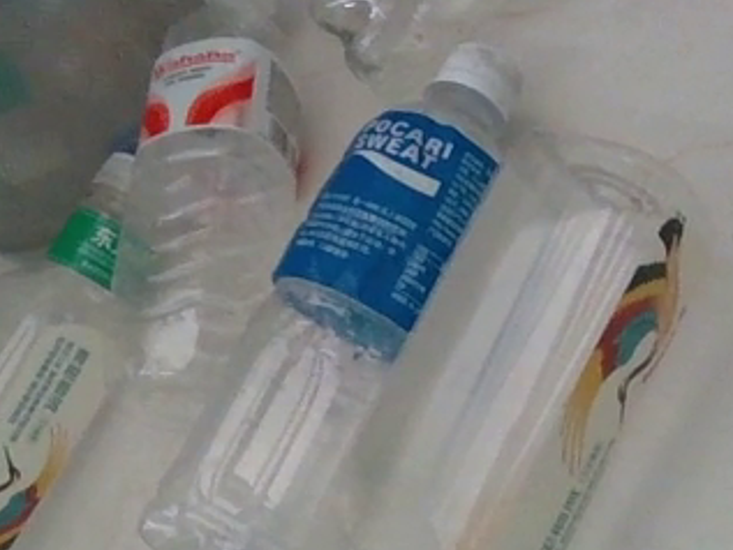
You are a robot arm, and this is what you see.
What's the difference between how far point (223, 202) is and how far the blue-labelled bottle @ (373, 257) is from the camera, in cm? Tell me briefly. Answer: by 7.1 centimetres
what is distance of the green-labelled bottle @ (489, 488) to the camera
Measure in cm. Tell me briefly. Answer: Approximately 23.2 centimetres.
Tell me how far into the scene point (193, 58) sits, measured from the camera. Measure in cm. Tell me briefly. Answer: That's 39.4 centimetres.
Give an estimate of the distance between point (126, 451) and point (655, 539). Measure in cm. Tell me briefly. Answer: 23.5 centimetres
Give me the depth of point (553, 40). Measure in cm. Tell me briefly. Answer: That's 36.9 centimetres.
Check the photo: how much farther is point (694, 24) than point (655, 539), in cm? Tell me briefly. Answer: It's 7.9 centimetres deeper.
